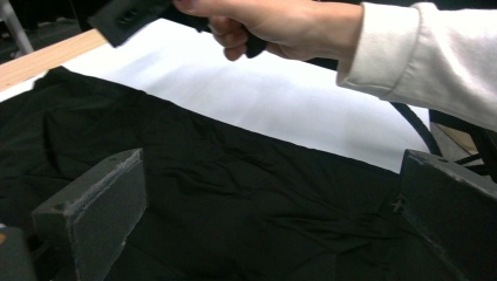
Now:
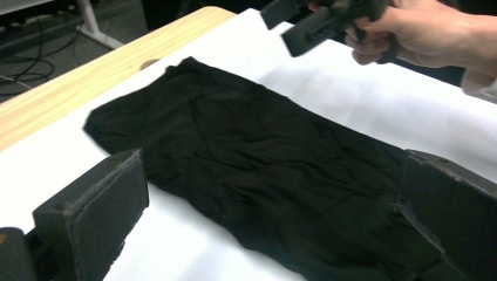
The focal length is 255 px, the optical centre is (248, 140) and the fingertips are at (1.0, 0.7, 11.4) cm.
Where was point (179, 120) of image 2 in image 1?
[27, 135]
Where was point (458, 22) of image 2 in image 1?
[300, 7]
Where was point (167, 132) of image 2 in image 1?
[3, 150]
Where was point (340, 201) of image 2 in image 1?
[213, 208]
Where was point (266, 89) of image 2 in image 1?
[146, 94]
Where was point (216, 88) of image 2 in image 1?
[90, 98]
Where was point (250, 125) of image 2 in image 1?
[120, 134]
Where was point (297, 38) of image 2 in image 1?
[107, 24]
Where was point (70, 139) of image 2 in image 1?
out of view
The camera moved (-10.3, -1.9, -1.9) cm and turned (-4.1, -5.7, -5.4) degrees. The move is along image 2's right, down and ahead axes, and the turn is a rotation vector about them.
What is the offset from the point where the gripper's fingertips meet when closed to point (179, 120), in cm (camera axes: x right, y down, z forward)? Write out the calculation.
In image 1: (27, 135)
Lens distortion: small
With the camera's turn undone = (27, 135) rotated by (4.1, 5.7, 5.4) degrees = (69, 100)
Shift in x = 69 - 179 = -110 px
Pixels from centre = 69 - 248 = -179 px
Depth = (focal length * move right - pixels from centre * move ahead) / shift = (255 * (-10.3) - (-179) * (-1.9)) / (-110) = (-2626.5 - 340.1) / (-110) = -2966.6 / (-110) = 27.0 cm
Right of the camera = (x - centre x) * depth / focal length = (179 - 248) * 27.0 / 255 = -7.3 cm
Down from the camera = (y - centre y) * depth / focal length = (120 - 140) * 27.0 / 255 = -2.1 cm
From the fingertips = (right, down, depth) - fingertips = (-7.3, -2.1, 27.0) - (1.0, 0.7, 11.4) = (-8.3, -2.8, 15.6) cm
Would the fingertips close on that exact spot? no
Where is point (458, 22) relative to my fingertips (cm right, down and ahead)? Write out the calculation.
In image 1: (300, 7)
Lens distortion: small
With the camera's turn undone = (300, 7) rotated by (4.1, 5.7, 5.4) degrees = (344, -14)
Shift in x = 344 - 458 = -114 px
Pixels from centre = 344 - 248 = 96 px
Depth = (focal length * move right - pixels from centre * move ahead) / shift = (255 * (-10.3) - 96 * (-1.9)) / (-114) = (-2626.5 - (-182.4)) / (-114) = -2444.1 / (-114) = 21.4 cm
Right of the camera ≈ 17.8 cm
Down from the camera ≈ -10.0 cm
From the fingertips = (right, down, depth) - fingertips = (17.8, -10.0, 21.4) - (1.0, 0.7, 11.4) = (16.8, -10.7, 10.0) cm
Would the fingertips close on that exact spot? no
